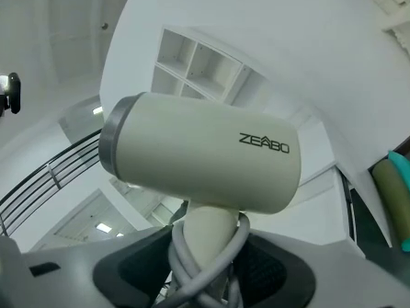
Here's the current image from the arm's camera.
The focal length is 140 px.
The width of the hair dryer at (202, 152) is 6.8 cm.
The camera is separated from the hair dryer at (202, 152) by 7.6 cm.
